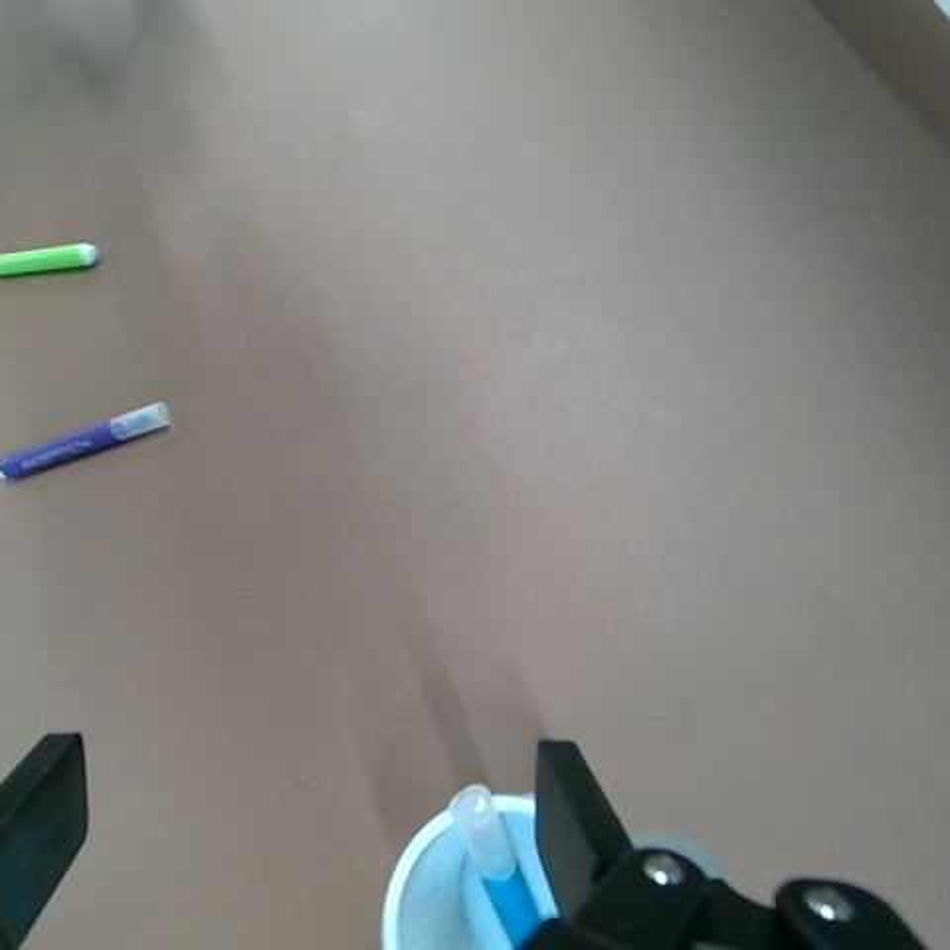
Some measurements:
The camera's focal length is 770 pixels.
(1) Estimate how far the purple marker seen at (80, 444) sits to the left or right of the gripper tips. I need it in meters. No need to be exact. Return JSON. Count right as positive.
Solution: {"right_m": -0.17}
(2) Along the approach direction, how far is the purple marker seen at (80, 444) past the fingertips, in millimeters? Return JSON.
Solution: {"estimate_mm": 340}
